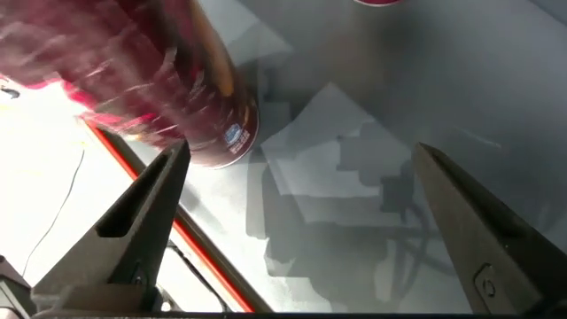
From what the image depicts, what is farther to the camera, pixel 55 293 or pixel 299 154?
pixel 299 154

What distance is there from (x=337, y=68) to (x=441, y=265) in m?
0.16

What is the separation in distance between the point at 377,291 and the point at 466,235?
12.3 centimetres

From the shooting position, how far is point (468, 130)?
218mm

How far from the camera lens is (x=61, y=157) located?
24.2cm

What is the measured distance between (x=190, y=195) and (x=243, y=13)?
6.27 inches

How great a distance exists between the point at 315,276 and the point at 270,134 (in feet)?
0.35

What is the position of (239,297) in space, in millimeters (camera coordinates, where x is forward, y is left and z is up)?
(195, 30, -91)

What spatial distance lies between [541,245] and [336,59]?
0.19m

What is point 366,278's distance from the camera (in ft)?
0.64

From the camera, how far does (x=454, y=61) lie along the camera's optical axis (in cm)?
23.2

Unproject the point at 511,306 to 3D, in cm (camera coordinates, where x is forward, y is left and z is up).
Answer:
(7.1, -5.5, -3.5)

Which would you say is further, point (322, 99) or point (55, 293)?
point (322, 99)

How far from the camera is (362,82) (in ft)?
0.75

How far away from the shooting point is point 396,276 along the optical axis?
195 mm

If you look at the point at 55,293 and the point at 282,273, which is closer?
the point at 55,293

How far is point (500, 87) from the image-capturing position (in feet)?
0.74

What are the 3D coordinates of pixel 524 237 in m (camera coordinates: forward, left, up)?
(0.077, -0.064, -0.020)

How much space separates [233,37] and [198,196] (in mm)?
134

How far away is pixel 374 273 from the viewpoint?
0.20 meters

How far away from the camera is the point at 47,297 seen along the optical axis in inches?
2.45
